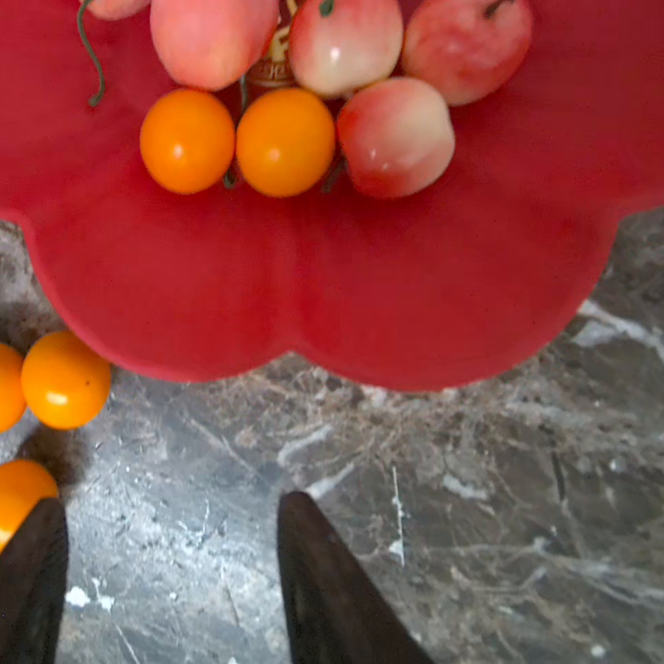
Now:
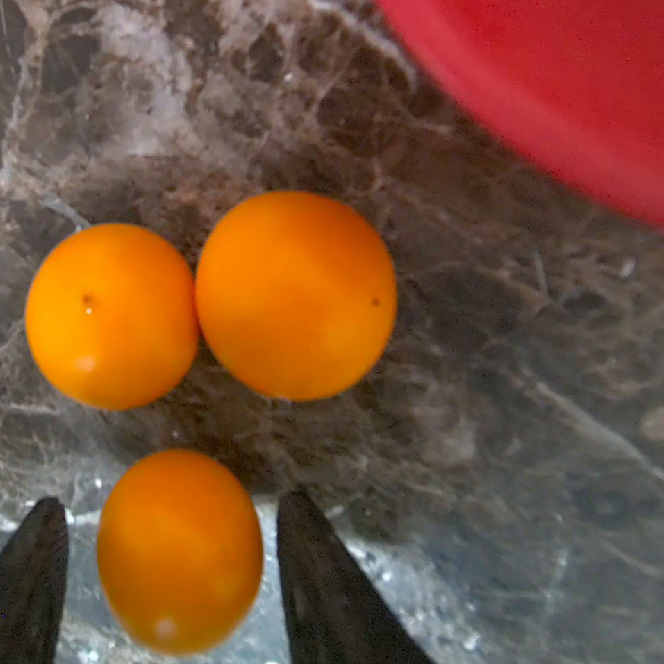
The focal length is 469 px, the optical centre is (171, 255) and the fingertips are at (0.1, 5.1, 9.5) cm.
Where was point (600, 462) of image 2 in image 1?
[219, 458]
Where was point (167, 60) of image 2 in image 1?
[22, 257]
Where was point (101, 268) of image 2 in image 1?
out of view
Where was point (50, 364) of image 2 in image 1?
out of view
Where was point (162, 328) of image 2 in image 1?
[9, 395]
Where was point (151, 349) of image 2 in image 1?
[5, 406]
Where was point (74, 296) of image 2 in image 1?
out of view
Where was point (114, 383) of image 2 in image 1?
out of view
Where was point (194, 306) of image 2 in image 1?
[21, 384]
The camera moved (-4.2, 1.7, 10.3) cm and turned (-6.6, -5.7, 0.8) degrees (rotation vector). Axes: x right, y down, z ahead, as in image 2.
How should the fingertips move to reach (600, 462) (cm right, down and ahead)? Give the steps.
Match in image 1: (219, 458)
Lens distortion: small
Without the rotation = (219, 458) rotated by (6.6, 5.7, -0.8) degrees = (266, 398)
Disparity in x = 266 - 600 = -334 px
Pixels from centre = 266 - 171 = 95 px
Depth = (focal length · move right - pixels from centre · move ahead) / disparity = (469 · (-4.2) - 95 · 10.3) / (-334) = (-1969.8 - 978.5) / (-334) = -2948.3 / (-334) = 8.8 cm
Right of the camera ≈ 8.1 cm
Down from the camera ≈ 3.7 cm
Offset = (right, down, depth) - fingertips = (8.1, 3.7, 8.8) - (0.1, 5.1, 9.5) = (8.0, -1.4, -0.7) cm
Would the fingertips close on that exact spot? no
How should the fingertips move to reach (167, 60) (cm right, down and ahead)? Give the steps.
Match in image 1: (22, 257)
Lens distortion: small
Without the rotation = (22, 257) rotated by (6.6, 5.7, -0.8) degrees = (71, 205)
Disparity in y = 205 - 60 = 145 px
Pixels from centre = 205 - 255 = -50 px
Depth = (focal length · move down - pixels from centre · move ahead) / disparity = (469 · 1.7 - (-50) · 10.3) / 145 = (797.3 - (-515)) / 145 = 1312.3 / 145 = 9.1 cm
Right of the camera ≈ -0.1 cm
Down from the camera ≈ -3.5 cm
Offset = (right, down, depth) - fingertips = (-0.1, -3.5, 9.1) - (0.1, 5.1, 9.5) = (-0.2, -8.6, -0.4) cm
Would the fingertips close on that exact spot? no
